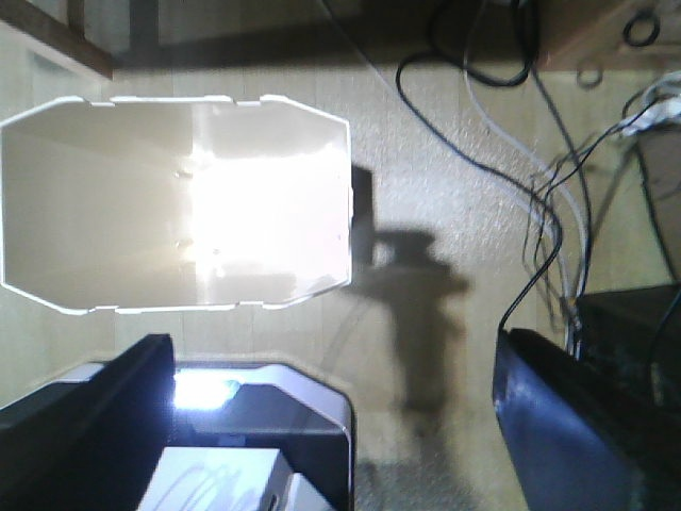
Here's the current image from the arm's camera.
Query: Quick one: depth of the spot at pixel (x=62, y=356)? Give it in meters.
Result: 0.956 m
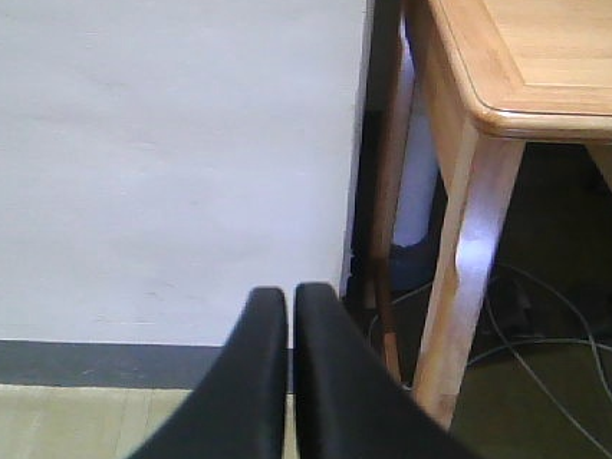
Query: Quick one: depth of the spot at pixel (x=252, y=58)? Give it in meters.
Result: 0.827 m
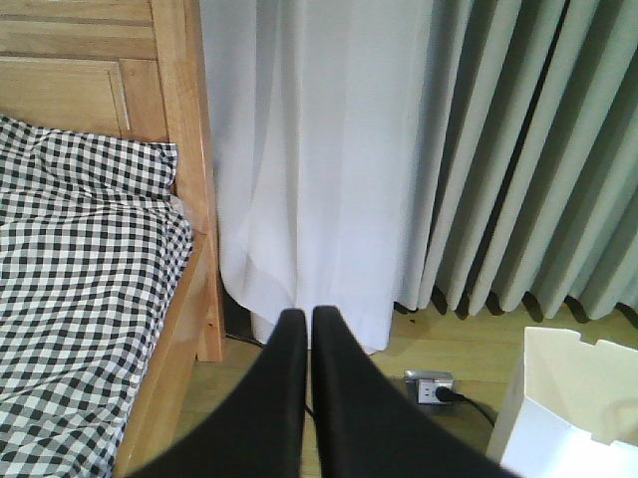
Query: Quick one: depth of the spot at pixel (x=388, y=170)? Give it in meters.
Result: 1.027 m
